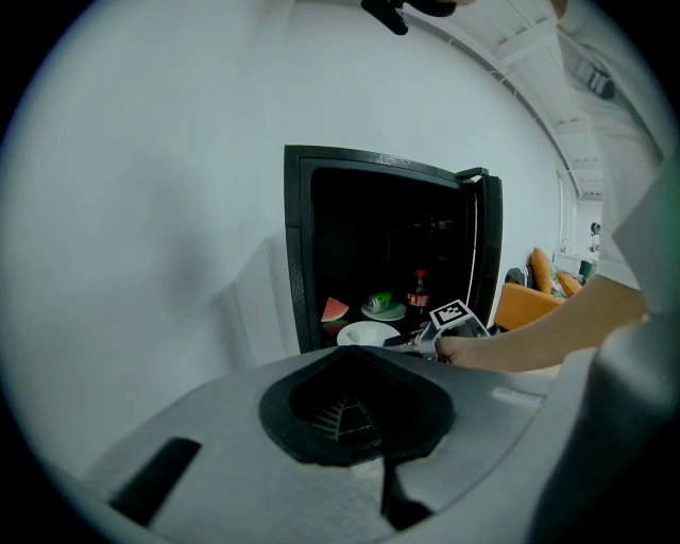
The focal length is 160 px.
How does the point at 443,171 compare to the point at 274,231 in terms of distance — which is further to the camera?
the point at 274,231

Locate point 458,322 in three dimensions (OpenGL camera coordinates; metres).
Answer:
(0.188, -0.084, -0.219)

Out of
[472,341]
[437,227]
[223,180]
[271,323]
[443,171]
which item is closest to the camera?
[472,341]

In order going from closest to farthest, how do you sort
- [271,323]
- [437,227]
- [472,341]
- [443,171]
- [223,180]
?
[472,341] < [443,171] < [437,227] < [223,180] < [271,323]

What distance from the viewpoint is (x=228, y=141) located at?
1.347 feet

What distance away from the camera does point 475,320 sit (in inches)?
8.29

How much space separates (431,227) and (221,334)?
0.66m

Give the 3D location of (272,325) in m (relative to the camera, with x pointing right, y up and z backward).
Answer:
(-0.275, -0.220, -0.592)

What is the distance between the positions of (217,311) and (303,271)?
40.9 cm

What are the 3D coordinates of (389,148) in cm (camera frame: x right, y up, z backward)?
(20.7, 53.2, -58.2)

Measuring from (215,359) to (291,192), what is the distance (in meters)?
0.51

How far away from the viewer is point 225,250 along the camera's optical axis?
49.0 centimetres

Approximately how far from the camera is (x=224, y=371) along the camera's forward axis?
15.39 inches

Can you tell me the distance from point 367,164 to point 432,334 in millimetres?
284

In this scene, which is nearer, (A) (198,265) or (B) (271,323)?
(A) (198,265)

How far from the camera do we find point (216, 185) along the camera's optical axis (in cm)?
41.4

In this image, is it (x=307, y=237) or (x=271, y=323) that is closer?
(x=307, y=237)

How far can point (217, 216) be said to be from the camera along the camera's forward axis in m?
0.44

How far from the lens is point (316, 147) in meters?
0.18

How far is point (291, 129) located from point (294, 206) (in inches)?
21.55

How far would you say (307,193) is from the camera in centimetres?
19.7

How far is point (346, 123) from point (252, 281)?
728mm

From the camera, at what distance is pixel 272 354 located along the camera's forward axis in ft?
2.02
